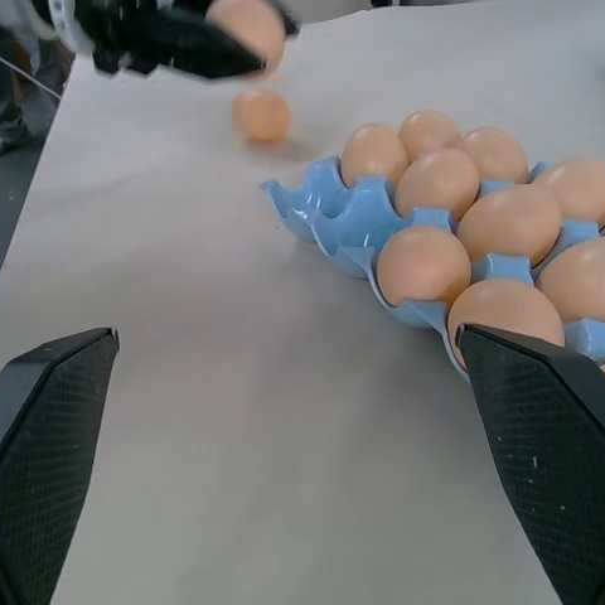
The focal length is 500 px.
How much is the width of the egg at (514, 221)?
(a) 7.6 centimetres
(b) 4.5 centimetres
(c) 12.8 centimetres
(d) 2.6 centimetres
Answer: (b)
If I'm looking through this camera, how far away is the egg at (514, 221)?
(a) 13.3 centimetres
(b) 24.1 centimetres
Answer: (b)
